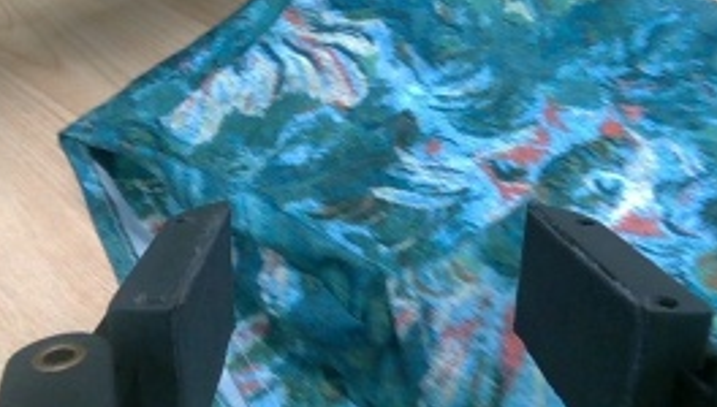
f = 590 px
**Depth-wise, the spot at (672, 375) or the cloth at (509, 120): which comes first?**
The spot at (672, 375).

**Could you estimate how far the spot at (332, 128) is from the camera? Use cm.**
~19.2 centimeters.

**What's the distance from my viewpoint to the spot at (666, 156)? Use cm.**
~19.0 centimeters.

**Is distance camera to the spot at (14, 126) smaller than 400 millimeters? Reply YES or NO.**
YES.

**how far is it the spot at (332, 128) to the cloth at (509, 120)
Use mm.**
~59 millimeters.

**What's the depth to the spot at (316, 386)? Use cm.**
~14.4 centimeters.

